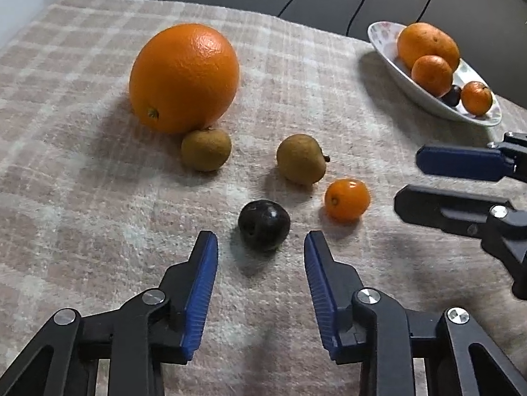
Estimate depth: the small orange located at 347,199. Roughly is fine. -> ~15 cm.
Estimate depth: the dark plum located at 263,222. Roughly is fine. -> ~13 cm.
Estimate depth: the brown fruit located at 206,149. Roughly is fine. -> ~16 cm.
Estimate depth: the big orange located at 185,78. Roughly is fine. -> ~15 cm.
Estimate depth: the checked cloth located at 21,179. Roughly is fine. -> ~13 cm.
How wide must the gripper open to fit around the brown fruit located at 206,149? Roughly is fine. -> ~3 cm.
